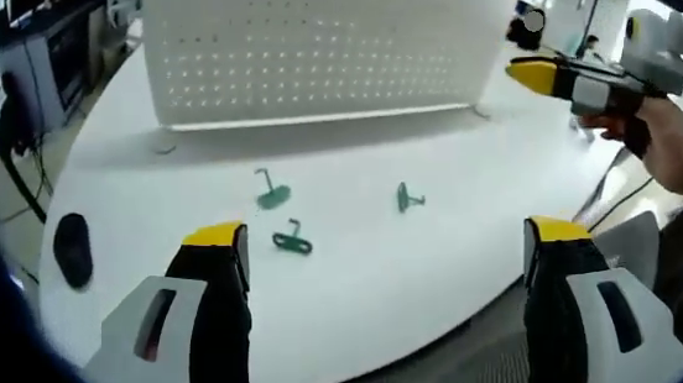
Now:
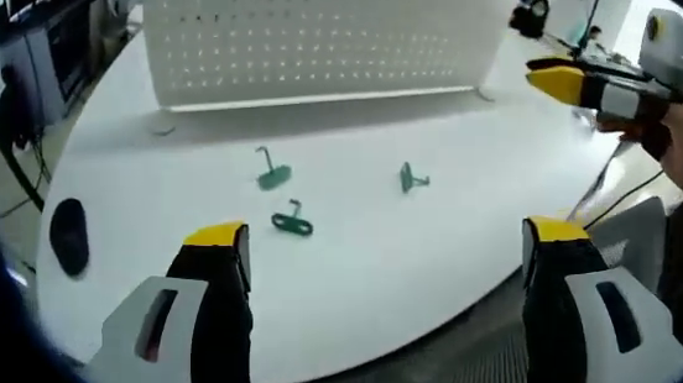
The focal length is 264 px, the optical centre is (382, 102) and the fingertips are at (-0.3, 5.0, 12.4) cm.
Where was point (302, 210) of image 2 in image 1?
[302, 229]
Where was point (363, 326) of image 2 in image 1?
[361, 338]
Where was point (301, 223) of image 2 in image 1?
[301, 242]
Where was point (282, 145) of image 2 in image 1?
[282, 165]
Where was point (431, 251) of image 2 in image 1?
[428, 267]
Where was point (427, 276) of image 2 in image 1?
[425, 290]
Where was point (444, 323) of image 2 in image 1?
[444, 334]
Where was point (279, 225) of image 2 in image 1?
[279, 244]
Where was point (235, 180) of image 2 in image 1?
[235, 200]
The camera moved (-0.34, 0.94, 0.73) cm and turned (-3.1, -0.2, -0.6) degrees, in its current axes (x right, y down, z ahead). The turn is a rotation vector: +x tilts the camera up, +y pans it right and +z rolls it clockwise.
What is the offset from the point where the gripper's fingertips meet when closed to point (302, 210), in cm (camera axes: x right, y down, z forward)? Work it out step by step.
Match in image 1: (302, 229)
Lens distortion: too large to triangulate
Depth ≈ 26.7 cm
Right of the camera ≈ -8.9 cm
Down from the camera ≈ 12.1 cm
Offset = (right, down, depth) − fingertips = (-8.9, 12.1, 26.7) − (-0.3, 5.0, 12.4) = (-8.6, 7.1, 14.3) cm
Between the fingers? no
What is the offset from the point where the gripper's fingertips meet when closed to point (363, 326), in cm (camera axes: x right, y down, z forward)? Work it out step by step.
Match in image 1: (361, 338)
Lens distortion: too large to triangulate
Depth ≈ 17.0 cm
Right of the camera ≈ -1.7 cm
Down from the camera ≈ 20.0 cm
Offset = (right, down, depth) − fingertips = (-1.7, 20.0, 17.0) − (-0.3, 5.0, 12.4) = (-1.4, 15.0, 4.6) cm
Between the fingers? no
